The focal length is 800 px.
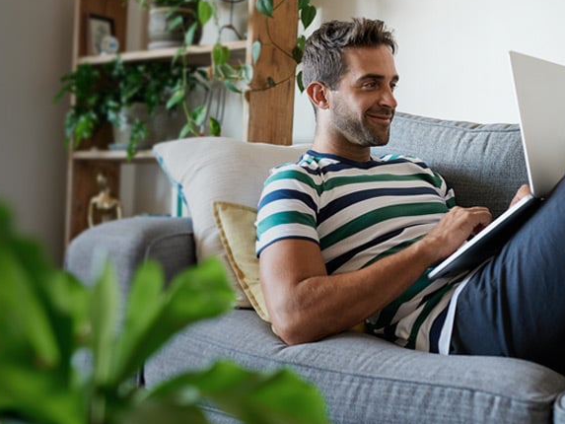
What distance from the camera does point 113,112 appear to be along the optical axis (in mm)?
2881

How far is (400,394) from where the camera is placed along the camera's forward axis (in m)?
1.13

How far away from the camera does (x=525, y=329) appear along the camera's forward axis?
1264 mm

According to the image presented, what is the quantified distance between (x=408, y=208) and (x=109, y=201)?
168 cm

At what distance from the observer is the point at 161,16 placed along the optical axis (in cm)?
282

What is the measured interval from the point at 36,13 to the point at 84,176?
638mm

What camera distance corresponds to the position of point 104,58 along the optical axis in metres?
2.94

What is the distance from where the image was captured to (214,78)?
2.87 m

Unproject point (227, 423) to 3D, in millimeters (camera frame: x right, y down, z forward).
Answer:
(-90, 345, 1318)

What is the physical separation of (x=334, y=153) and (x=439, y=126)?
25cm

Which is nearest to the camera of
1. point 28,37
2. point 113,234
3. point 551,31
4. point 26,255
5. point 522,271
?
point 26,255

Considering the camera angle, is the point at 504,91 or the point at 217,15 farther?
the point at 217,15

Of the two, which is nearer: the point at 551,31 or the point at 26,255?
the point at 26,255

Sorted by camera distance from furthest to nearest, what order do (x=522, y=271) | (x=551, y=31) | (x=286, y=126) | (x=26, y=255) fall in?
(x=286, y=126), (x=551, y=31), (x=522, y=271), (x=26, y=255)

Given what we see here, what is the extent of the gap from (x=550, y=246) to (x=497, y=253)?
0.54 ft

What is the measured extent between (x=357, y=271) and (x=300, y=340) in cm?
15

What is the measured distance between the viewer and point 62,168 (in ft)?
10.5

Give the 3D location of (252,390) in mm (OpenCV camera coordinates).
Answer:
(-14, 84, 380)

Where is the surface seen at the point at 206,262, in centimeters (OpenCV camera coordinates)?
(-4, 3, 41)

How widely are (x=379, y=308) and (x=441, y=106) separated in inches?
46.0

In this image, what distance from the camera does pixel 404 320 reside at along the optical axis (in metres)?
1.45

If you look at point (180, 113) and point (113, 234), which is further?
point (180, 113)

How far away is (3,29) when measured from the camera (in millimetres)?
2936
